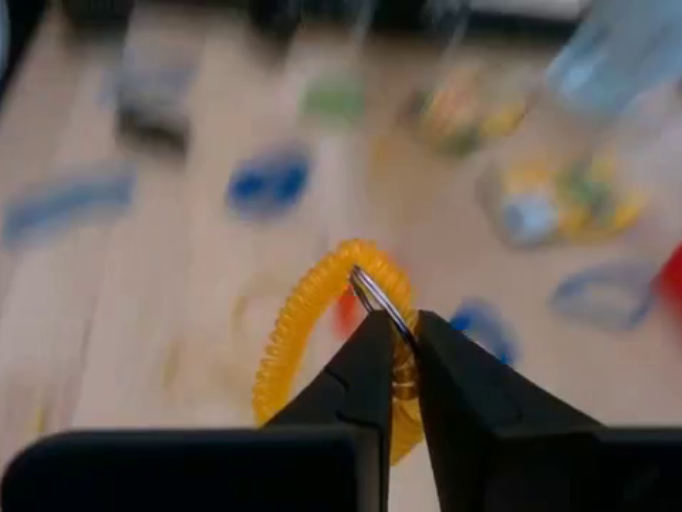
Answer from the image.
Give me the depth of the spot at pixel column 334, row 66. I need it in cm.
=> approximately 46.5 cm
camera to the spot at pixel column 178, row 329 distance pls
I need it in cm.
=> approximately 27.7 cm
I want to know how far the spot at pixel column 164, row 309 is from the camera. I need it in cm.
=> approximately 28.4 cm
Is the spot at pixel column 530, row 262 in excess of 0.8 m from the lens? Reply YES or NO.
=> NO
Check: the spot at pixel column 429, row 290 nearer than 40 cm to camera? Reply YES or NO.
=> YES
